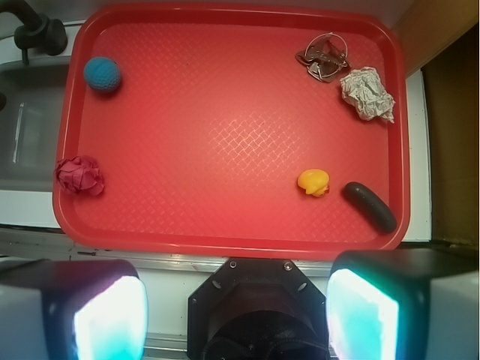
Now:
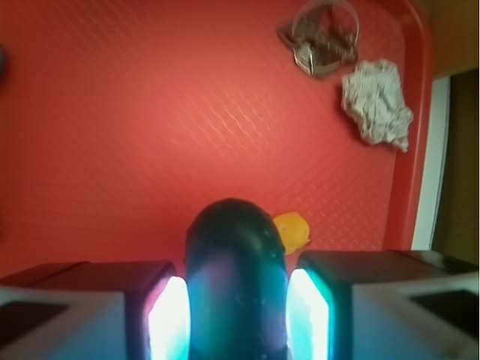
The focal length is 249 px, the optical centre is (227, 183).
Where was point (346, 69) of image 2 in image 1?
[342, 75]
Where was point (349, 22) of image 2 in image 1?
[342, 46]
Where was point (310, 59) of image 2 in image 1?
[318, 71]
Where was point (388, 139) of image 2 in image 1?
[378, 114]
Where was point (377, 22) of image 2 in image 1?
[361, 45]
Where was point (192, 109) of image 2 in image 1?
[244, 105]
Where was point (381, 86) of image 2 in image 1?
[365, 80]
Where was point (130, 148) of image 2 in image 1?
[205, 130]
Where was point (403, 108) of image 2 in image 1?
[385, 94]
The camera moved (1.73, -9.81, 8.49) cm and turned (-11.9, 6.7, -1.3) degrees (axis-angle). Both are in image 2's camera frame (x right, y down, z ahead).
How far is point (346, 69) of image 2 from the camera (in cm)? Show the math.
Match in image 1: (342, 75)
Lens distortion: small
Corrected for the turn = (342, 75) rotated by (11.9, -6.7, 1.3) degrees = (323, 17)
Disparity in y = 17 - 69 = -52 px
Pixels from centre = 17 - 183 = -166 px
Depth = (focal length * move down - pixels from centre * move ahead) / disparity = (249 * (-9.81) - (-166) * 8.49) / (-52) = (-2442.69 - (-1409.34)) / (-52) = -1033.35 / (-52) = 19.9 cm
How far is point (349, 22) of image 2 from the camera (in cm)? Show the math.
Match in image 1: (342, 46)
Lens distortion: too large to triangulate
Depth ~ 18.4 cm
